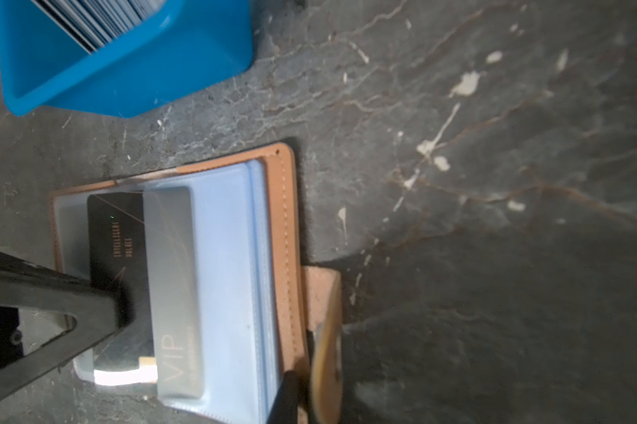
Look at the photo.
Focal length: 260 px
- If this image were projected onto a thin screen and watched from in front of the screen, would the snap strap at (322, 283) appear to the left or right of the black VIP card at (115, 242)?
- right
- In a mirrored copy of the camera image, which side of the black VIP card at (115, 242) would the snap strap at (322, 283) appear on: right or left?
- left
